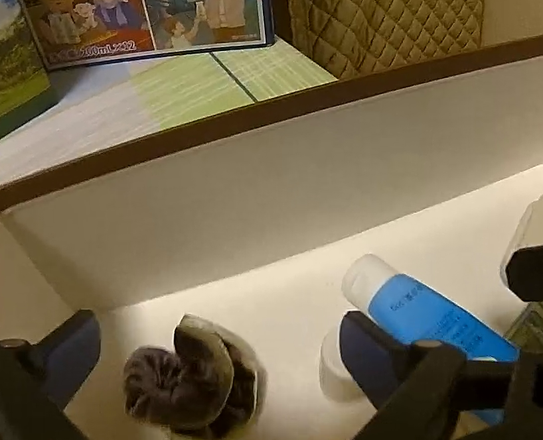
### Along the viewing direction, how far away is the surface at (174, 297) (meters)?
0.282 meters

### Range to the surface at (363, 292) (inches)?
10.2 inches

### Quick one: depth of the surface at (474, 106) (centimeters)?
24.8 centimeters

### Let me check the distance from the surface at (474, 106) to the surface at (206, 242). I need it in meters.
0.162 meters

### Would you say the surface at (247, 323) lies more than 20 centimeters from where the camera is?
Yes

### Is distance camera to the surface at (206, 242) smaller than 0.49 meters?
Yes

